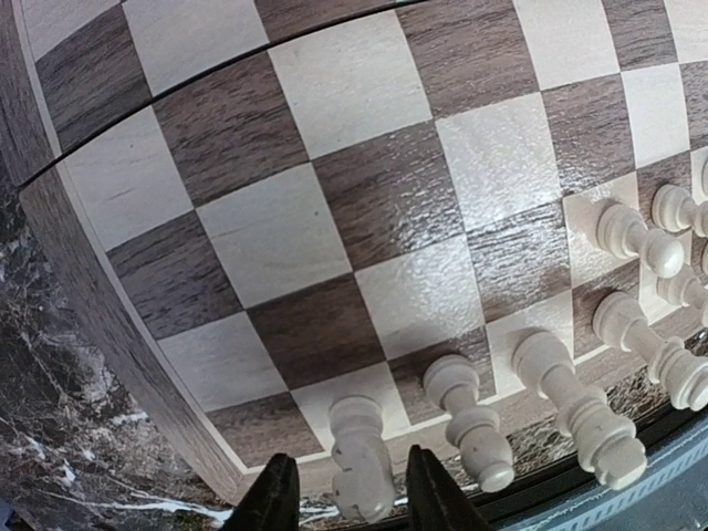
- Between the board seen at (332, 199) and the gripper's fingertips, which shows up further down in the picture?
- The gripper's fingertips are further down in the picture.
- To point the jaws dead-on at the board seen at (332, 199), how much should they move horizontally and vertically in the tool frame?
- Move 0.5 centimeters left and 6.5 centimeters up to align with the board seen at (332, 199).
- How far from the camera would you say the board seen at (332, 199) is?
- 8.9 centimeters.
